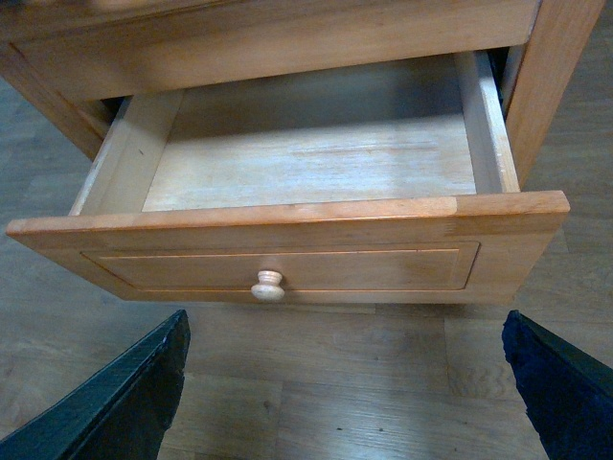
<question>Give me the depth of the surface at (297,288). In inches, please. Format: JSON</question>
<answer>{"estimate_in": 12.6}</answer>
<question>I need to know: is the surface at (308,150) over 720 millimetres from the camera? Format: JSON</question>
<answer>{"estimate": false}</answer>
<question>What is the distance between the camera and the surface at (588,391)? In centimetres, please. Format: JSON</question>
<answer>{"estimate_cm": 7.1}</answer>
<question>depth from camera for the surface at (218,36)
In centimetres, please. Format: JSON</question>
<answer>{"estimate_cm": 27.1}</answer>
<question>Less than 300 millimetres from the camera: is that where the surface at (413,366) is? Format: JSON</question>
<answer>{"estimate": false}</answer>
